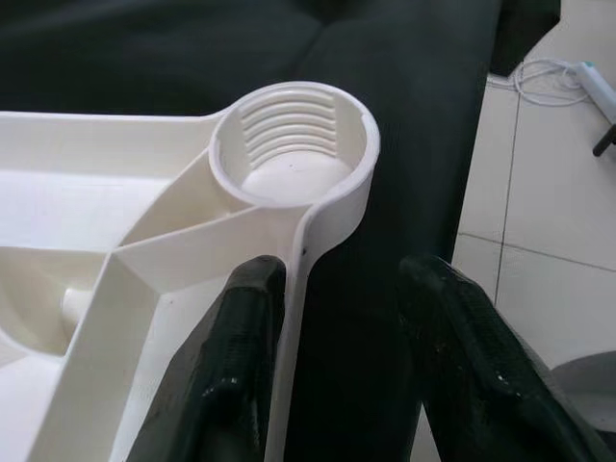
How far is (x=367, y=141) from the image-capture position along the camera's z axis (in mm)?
143

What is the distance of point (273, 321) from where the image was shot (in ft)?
0.252

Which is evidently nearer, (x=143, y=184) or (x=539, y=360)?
(x=539, y=360)

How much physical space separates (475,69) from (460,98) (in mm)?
27

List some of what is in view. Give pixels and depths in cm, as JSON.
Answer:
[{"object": "empty threaded corner socket", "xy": [294, 144], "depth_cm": 16.7}]

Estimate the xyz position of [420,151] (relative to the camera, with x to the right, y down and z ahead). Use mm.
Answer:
(53, -39, 195)

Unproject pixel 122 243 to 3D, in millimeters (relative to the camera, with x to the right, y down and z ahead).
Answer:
(-60, 4, 127)

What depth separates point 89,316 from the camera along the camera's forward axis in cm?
11.6

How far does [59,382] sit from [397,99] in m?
0.198

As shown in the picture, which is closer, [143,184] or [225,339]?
[225,339]

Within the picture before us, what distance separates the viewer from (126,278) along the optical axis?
5.14 inches

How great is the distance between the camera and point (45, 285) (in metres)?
0.146

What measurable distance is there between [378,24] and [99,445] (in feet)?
0.879

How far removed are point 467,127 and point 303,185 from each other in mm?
102

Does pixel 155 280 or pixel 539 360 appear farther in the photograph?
pixel 155 280

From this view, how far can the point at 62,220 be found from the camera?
166mm

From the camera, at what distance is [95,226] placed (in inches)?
6.44

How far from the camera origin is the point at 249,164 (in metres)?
0.162
